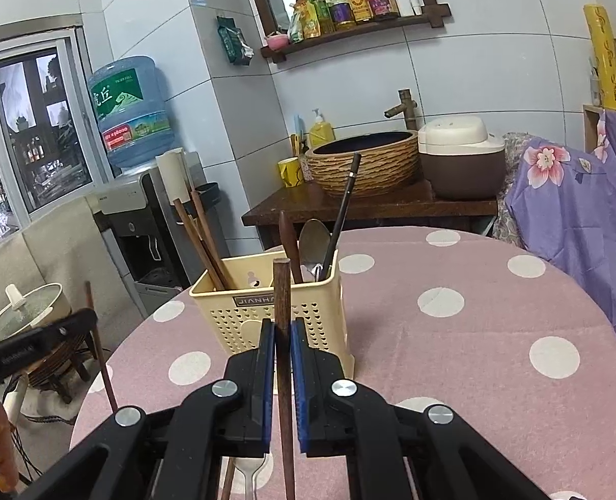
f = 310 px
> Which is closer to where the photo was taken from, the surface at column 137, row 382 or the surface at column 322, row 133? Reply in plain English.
The closer one is the surface at column 137, row 382.
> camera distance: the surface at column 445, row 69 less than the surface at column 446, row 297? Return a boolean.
False
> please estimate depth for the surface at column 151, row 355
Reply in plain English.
The depth is 45.0 cm.
